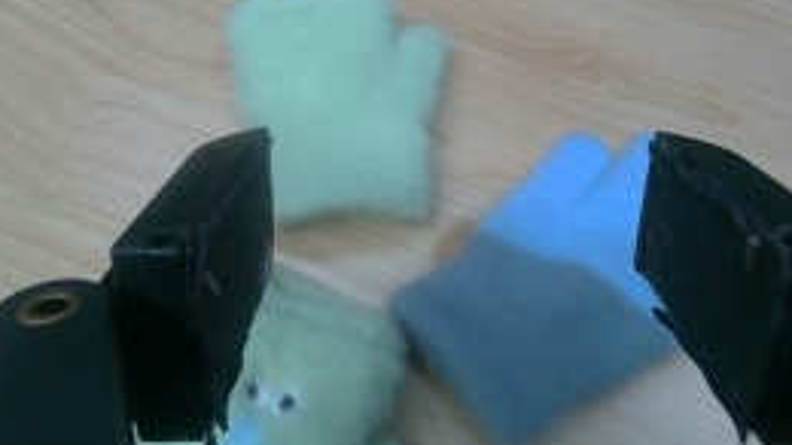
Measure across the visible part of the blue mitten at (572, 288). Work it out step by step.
Actual span ≈ 6.8 cm
Edge pixels: (499, 204), (643, 370)
Span in the image = √((643 − 499)² + (370 − 204)²) = 220 px
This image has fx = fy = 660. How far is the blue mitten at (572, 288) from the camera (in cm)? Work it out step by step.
Distance = focal length × actual span ÷ span in the image = 660 × 6.8 ÷ 220 = 20.4 cm
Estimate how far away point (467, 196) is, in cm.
23.9
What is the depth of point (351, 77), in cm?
24.7
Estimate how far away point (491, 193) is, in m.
0.240
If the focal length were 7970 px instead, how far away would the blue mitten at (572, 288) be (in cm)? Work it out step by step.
Distance = focal length × actual span ÷ span in the image = 7970 × 6.8 ÷ 220 = 246.3 cm
